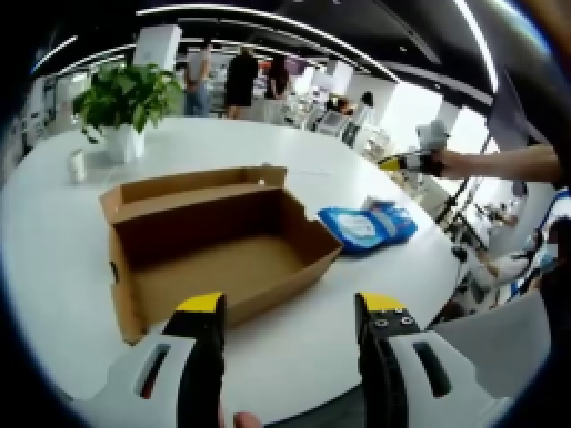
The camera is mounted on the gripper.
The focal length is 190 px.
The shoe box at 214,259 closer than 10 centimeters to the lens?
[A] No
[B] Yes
A
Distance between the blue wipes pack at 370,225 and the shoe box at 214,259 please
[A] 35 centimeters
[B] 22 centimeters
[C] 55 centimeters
A
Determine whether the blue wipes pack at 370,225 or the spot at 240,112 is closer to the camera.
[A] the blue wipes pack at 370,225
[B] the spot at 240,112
A
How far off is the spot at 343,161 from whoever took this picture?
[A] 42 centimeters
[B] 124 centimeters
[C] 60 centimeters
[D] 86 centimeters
D
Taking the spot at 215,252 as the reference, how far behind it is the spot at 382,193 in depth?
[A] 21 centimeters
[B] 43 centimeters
B
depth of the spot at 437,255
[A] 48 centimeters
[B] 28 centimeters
A
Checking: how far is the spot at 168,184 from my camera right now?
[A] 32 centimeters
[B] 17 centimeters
A
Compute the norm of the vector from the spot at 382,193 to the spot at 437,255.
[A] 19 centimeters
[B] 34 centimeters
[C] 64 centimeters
B
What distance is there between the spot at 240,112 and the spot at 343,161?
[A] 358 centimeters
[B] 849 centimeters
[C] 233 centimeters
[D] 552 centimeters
C
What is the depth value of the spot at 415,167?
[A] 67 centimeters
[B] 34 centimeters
B
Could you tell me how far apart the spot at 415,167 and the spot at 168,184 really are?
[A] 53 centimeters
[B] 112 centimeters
A
